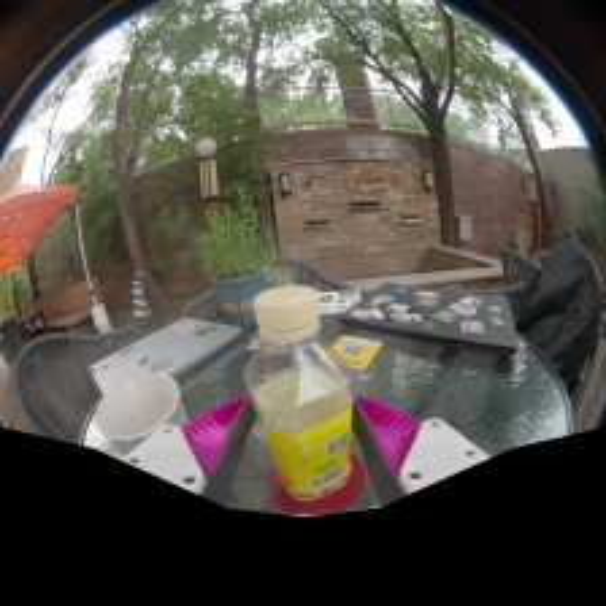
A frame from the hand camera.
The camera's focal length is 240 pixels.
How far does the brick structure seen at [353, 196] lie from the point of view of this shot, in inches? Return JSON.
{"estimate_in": 116.8}
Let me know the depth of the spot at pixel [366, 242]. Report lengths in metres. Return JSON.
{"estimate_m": 3.179}
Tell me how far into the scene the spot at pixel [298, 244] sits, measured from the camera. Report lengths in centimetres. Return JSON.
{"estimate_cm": 313.0}
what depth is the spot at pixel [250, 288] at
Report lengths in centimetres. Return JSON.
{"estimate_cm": 49.4}
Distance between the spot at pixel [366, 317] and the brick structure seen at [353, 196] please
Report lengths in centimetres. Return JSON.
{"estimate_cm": 297.2}
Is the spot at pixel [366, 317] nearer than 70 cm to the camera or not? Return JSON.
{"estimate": true}
